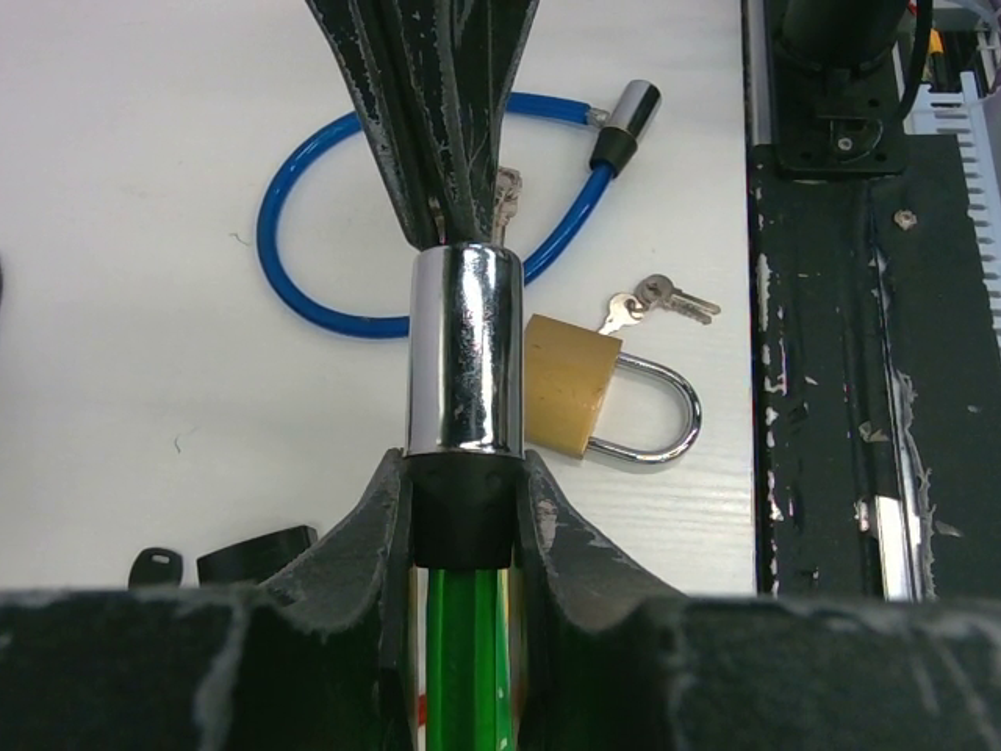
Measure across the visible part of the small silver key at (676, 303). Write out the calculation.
Real size: about 4.3 cm
Edges: (640, 283), (710, 322)
Size in the image = sqrt((710 - 640)^2 + (322 - 283)^2) = 80 px
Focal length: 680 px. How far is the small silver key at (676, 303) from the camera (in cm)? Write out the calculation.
Depth = focal length * real size / size in the image = 680 * 4.3 / 80 = 36.5 cm
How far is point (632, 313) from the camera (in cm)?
37.1
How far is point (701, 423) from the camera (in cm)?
34.4
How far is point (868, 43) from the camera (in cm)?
37.6
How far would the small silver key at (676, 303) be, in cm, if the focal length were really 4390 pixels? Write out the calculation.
Depth = focal length * real size / size in the image = 4390 * 4.3 / 80 = 236.0 cm
